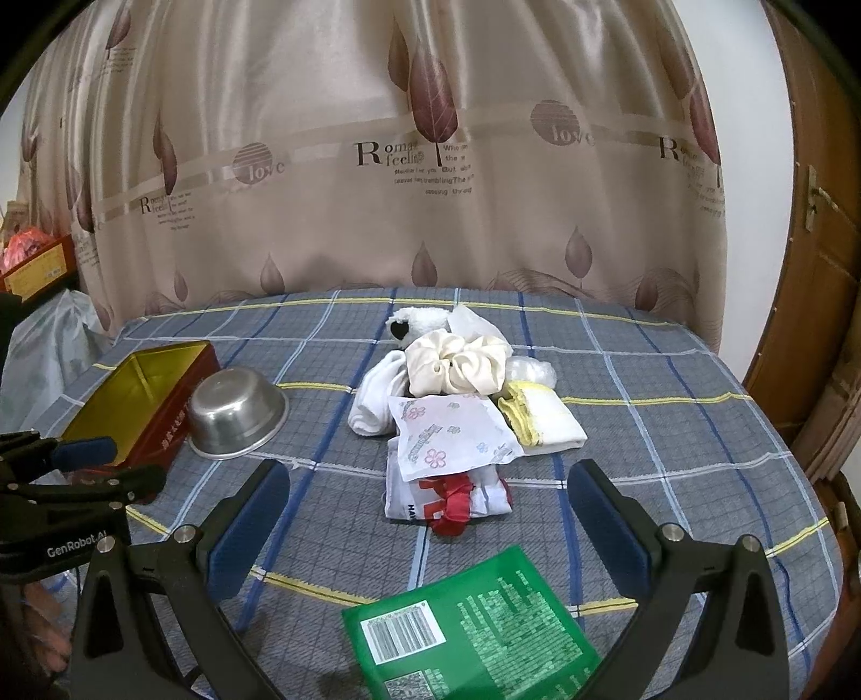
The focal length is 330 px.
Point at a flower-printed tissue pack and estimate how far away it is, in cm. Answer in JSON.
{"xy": [458, 433], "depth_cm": 22.0}
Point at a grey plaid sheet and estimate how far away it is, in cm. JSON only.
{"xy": [671, 426], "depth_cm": 28.1}
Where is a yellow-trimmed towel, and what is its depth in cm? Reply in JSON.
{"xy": [542, 424], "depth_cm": 26.4}
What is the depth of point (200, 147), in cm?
40.0
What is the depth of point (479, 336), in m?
0.343
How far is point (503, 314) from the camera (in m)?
0.499
